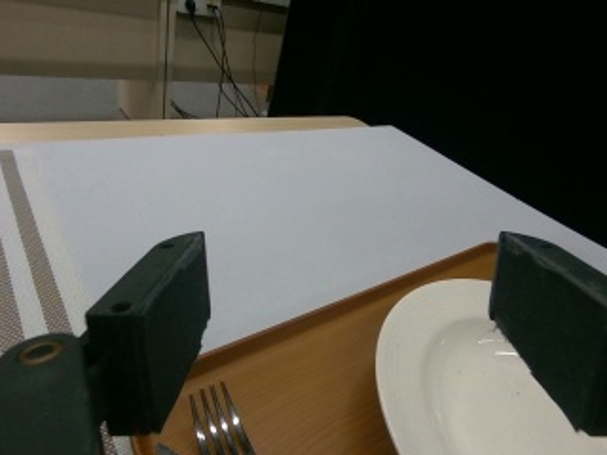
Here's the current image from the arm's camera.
Question: Find the distance between the fork tines at (219, 431) and the camera.
Answer: 20.4 centimetres

Question: I want to know how far the plate at (444, 378) is from the camera.
Answer: 25.3 centimetres

Question: Tell me which of point (368, 107) and the tray at (313, 364) is more distant from the lens.
Answer: point (368, 107)

Question: Tell me the depth offset from point (67, 181) to point (325, 143).
Answer: 22.5 centimetres

Question: what is distance of point (128, 27) to the camera
Answer: 143.7 centimetres

Question: i need the depth for point (533, 340)
Answer: 8.2 centimetres

Question: What distance separates point (340, 205) from the camera?
Answer: 43.8 centimetres

Question: What is the distance between the camera and point (389, 317)?
Answer: 25.0 centimetres

